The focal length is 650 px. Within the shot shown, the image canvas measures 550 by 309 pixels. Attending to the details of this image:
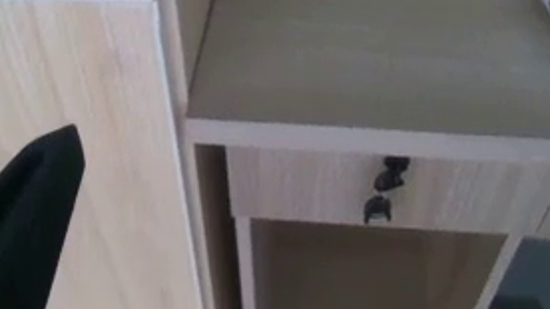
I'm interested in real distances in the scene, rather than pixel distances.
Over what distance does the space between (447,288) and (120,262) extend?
0.456 metres

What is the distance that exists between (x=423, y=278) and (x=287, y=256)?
222mm

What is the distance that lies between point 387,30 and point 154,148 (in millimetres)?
231

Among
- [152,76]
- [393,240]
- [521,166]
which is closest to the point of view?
[152,76]

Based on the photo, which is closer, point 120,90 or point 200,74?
point 120,90

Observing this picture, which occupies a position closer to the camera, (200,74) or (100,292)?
(200,74)

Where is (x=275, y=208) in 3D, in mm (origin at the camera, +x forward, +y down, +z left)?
(609, 51, -1)

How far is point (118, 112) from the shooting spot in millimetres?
514

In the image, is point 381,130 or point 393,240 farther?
point 393,240

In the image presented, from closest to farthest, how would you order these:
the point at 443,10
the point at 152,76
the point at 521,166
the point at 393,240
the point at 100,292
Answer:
1. the point at 152,76
2. the point at 521,166
3. the point at 443,10
4. the point at 100,292
5. the point at 393,240

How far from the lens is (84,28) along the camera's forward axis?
0.457 metres

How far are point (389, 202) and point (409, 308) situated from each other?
1.705 ft

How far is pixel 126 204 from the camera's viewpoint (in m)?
0.598

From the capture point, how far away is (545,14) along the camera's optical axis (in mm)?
609

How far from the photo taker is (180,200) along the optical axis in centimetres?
59.1

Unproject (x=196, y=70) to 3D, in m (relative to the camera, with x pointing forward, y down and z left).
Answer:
(0.554, -0.069, 0.066)

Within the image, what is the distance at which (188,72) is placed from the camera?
518 mm

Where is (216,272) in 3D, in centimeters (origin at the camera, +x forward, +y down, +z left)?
(72.0, 13.1, 6.4)

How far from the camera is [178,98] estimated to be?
0.515m

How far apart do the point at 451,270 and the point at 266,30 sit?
0.468 m

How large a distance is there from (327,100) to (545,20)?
0.749 feet

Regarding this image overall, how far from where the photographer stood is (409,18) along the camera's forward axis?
0.605 m

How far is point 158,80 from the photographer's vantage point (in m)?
0.487
